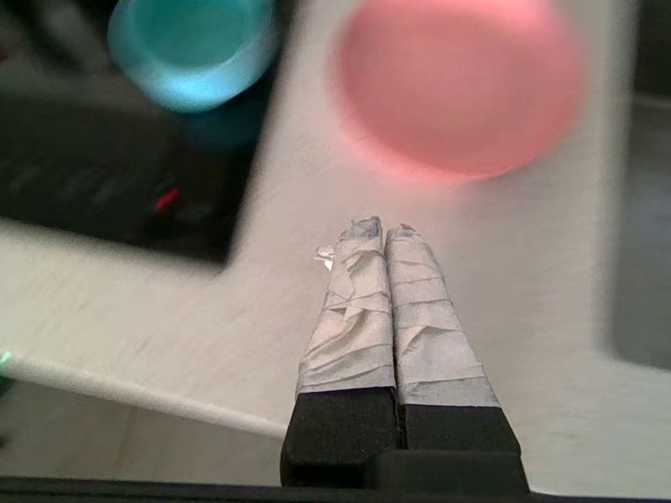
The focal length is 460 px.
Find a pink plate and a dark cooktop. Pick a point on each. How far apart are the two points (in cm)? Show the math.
Pink plate: pixel (460, 68), depth: about 40.8 cm
Dark cooktop: pixel (46, 147), depth: about 37.3 cm
Offset in the image plane: about 35.9 cm
Depth offset = 40.8 - 37.3 = 3.5 cm
Straight-line distance = sqrt(offset in the image plane^2 + depth offset^2) = sqrt(35.9^2 + 3.5^2) = 36.1 cm
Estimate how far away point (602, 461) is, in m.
0.313
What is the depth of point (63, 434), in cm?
114.5
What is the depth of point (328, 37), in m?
0.416
